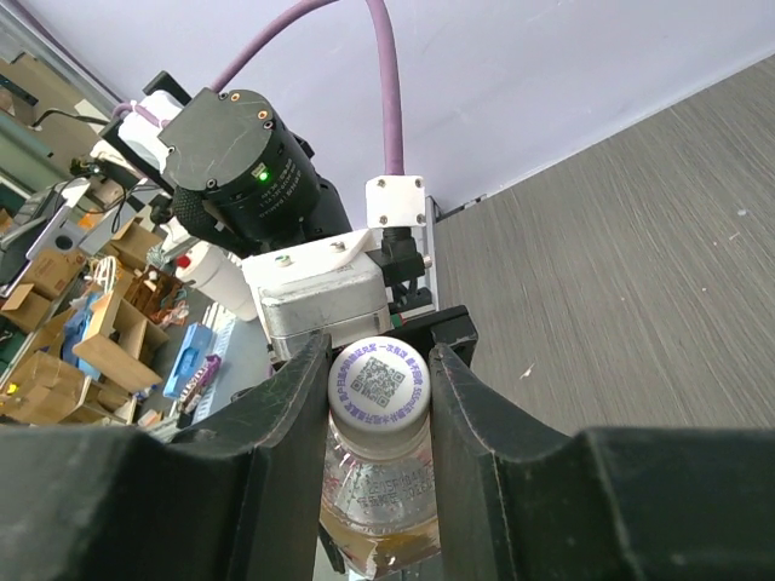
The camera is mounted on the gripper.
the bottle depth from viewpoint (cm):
15.8
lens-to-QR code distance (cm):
13.3
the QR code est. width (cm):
1.1
